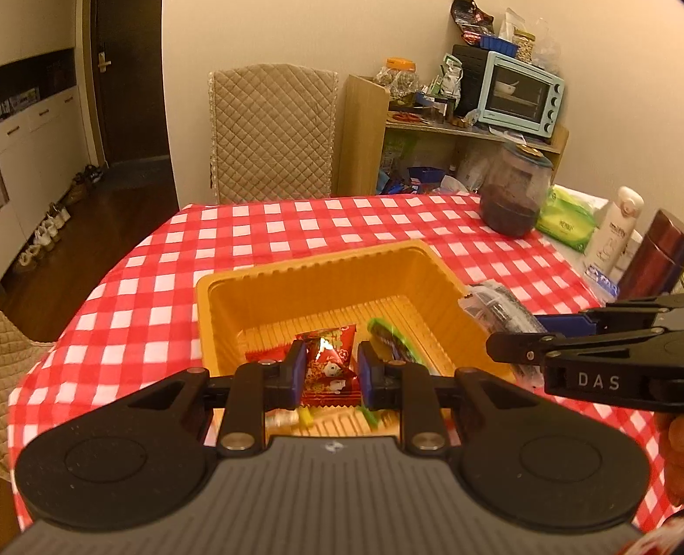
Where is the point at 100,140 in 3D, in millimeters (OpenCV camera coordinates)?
(-2227, -1259, 2194)

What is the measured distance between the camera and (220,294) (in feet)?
1.05

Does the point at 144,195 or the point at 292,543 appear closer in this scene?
the point at 292,543

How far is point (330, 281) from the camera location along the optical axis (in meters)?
0.37

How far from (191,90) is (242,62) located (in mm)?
229

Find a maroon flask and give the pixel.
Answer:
(651, 259)

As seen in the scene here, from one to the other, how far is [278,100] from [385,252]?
835mm

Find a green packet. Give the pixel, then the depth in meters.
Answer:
(392, 337), 0.322 meters

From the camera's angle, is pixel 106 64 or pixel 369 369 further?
pixel 106 64

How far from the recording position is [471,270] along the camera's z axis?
1.556ft

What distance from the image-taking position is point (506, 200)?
1.723 feet

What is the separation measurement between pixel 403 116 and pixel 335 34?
1.535ft

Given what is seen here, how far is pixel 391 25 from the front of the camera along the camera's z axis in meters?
1.00

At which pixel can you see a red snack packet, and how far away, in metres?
(331, 368), 0.144 metres

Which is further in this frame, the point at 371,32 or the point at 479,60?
the point at 371,32

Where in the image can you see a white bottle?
(614, 233)

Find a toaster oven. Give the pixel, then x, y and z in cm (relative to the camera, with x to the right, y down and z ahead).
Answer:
(520, 95), at (74.8, -74.4, 104.3)

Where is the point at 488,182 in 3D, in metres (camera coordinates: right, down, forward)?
(0.278, -0.178, 0.555)

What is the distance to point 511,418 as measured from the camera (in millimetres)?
64

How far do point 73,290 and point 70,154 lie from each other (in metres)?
1.41

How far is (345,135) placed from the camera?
1246 mm

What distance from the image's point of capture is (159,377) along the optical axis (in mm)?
285

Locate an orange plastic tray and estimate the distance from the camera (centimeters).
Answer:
[254, 289], 33.7 centimeters
